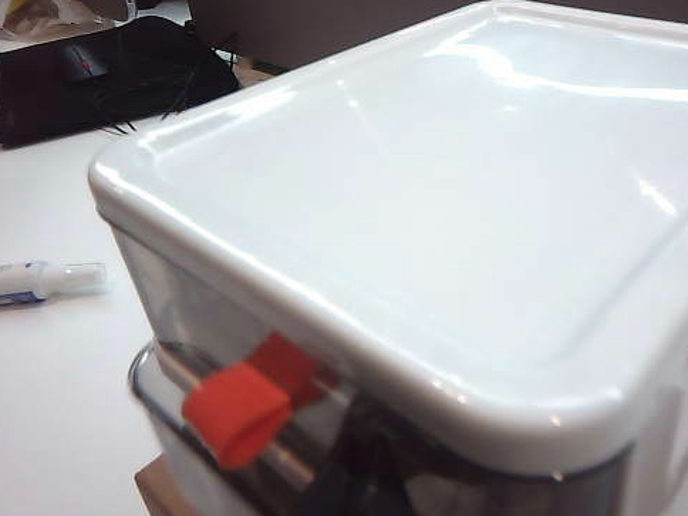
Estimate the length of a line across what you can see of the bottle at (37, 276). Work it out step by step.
Real size ≈ 3.1 cm
Edge pixels: (36, 261), (39, 301)
Size in the image = √((39 − 36)² + (301 − 261)²) = 40 px
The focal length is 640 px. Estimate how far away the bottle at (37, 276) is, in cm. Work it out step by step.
Distance from the camera = focal length × real size ÷ size in the image = 640 × 3.1 ÷ 40 = 49.6 cm
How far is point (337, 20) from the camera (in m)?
0.762
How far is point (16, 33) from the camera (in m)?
1.149
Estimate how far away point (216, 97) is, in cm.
85.0
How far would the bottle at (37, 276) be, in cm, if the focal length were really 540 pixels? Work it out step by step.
Distance from the camera = focal length × real size ÷ size in the image = 540 × 3.1 ÷ 40 = 41.9 cm
